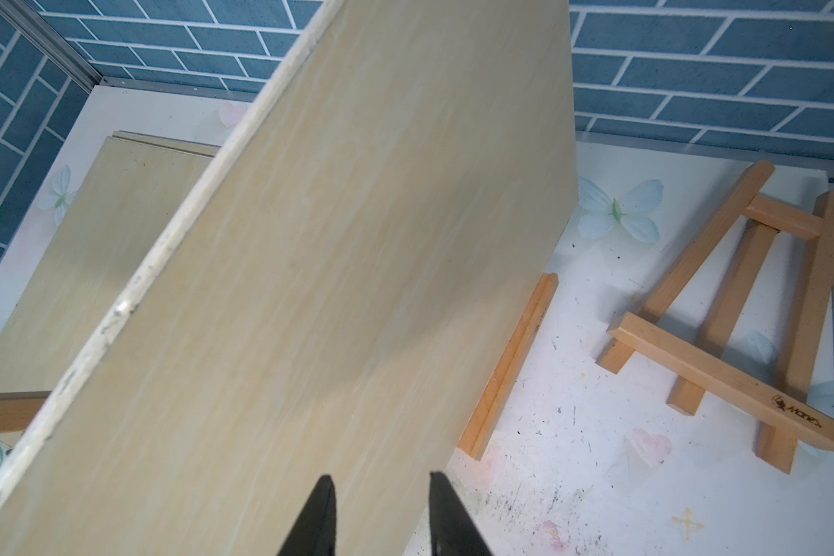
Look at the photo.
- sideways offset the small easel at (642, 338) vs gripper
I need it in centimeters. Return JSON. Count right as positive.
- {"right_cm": 26.4}
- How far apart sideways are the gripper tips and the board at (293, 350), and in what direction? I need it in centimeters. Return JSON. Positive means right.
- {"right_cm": -3.4}
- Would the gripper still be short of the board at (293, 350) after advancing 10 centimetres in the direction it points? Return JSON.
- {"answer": false}
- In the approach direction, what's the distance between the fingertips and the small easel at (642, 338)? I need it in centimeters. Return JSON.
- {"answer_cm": 21.4}
